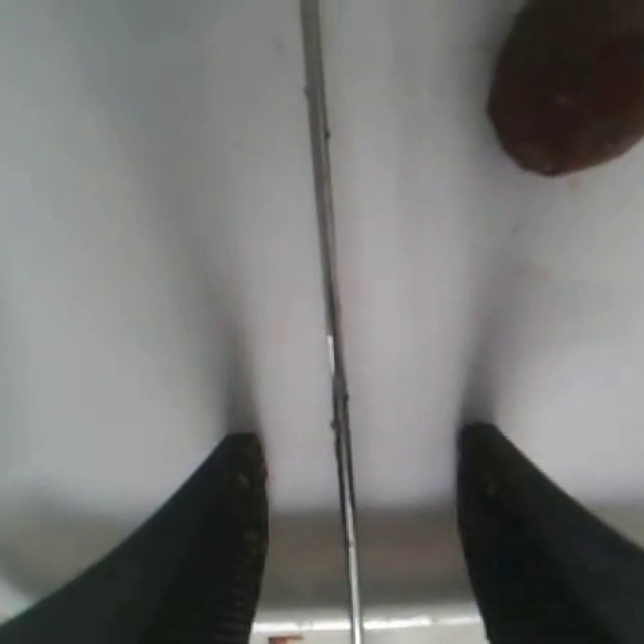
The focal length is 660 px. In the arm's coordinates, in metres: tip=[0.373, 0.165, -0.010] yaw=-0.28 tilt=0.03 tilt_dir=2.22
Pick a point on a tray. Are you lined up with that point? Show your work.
Tray: pixel (86, 201)
Going straight down, the gripper lands at: (359, 458)
Offset right in the picture ≈ -0.048 m
Offset up in the picture ≈ 0.049 m
Picture right, in the arm's axes = (cos(yaw), sin(yaw)) = (cos(-0.28), sin(-0.28)) = (0.961, -0.276)
Picture up, in the arm's axes = (-sin(yaw), cos(yaw)) = (0.276, 0.961)
Move = offset right × picture right + offset up × picture up = -0.048 × (0.961, -0.276) + 0.049 × (0.276, 0.961) = (-0.033, 0.060) m
New position = tip + move = (0.373, 0.165) + (-0.033, 0.060) = (0.340, 0.225) m
Length of the move = √((-0.033)² + 0.060²) = 0.068 m
Lined up (within 0.02 m)? 0.068 ≥ 0.02, so no
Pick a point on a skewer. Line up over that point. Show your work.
Skewer: pixel (332, 324)
Going straight down, the gripper lands at: (359, 458)
Offset right in the picture ≈ -0.006 m
Offset up in the picture ≈ 0.027 m
Picture right, in the arm's axes = (cos(yaw), sin(yaw)) = (cos(-0.28), sin(-0.28)) = (0.961, -0.276)
Picture up, in the arm's axes = (-sin(yaw), cos(yaw)) = (0.276, 0.961)
Move = offset right × picture right + offset up × picture up = -0.006 × (0.961, -0.276) + 0.027 × (0.276, 0.961) = (0.002, 0.028) m
New position = tip + move = (0.373, 0.165) + (0.002, 0.028) = (0.375, 0.193) m
Length of the move = √(0.002² + 0.028²) = 0.028 m
Lined up before moving (within 0.02 m)? 0.028 ≥ 0.02, so no
